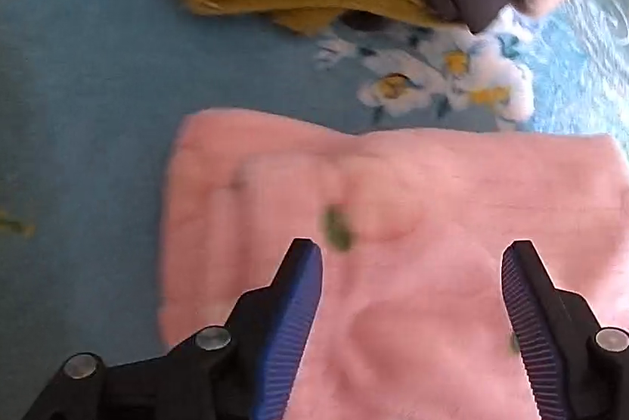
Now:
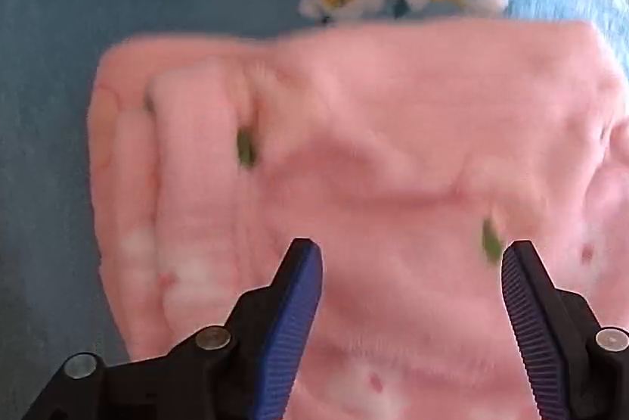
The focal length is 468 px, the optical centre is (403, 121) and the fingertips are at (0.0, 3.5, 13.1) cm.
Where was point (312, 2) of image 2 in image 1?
[369, 90]
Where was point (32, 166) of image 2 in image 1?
[96, 199]
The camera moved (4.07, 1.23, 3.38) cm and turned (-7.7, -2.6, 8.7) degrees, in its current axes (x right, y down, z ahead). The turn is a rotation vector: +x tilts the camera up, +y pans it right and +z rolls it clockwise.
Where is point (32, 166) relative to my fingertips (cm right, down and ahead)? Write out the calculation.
Same point in image 1: (96, 199)
Lens distortion: too large to triangulate
Depth ≈ 17.9 cm
Right of the camera ≈ -18.7 cm
Down from the camera ≈ 2.3 cm
Offset = (right, down, depth) − fingertips = (-18.7, 2.3, 17.9) − (0.0, 3.5, 13.1) = (-18.7, -1.2, 4.8) cm
Would closing now pinch that exact spot? no
